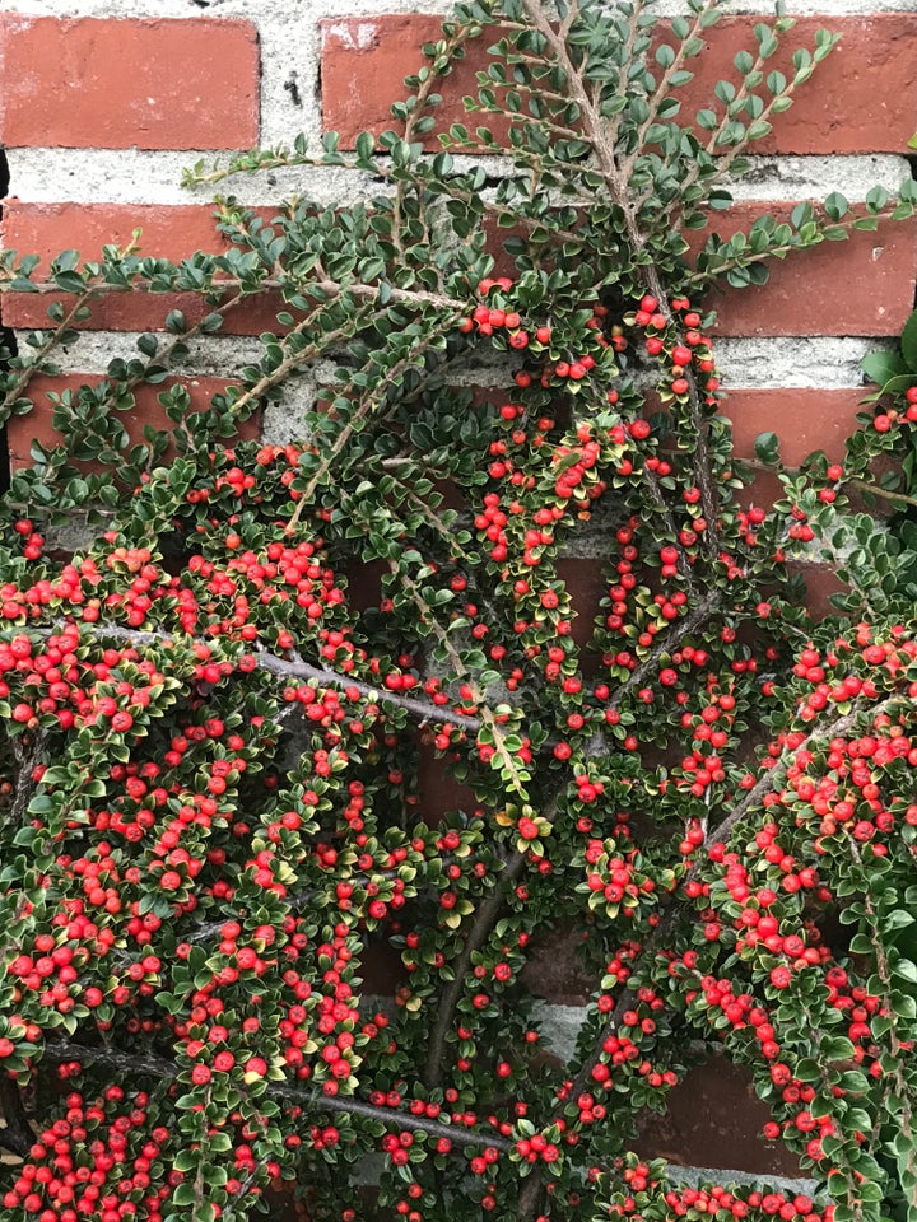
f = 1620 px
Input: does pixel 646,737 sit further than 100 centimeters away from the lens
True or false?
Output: False
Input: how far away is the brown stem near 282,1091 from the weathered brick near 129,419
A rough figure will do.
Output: 27 centimeters
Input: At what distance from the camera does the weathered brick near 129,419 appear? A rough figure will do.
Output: 65 centimeters
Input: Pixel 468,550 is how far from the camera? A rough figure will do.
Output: 64 centimeters
